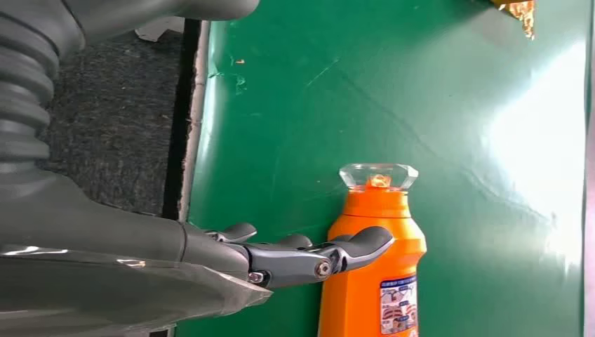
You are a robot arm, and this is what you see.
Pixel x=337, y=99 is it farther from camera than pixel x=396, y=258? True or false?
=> true
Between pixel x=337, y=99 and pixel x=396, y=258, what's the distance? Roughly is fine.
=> around 11 centimetres
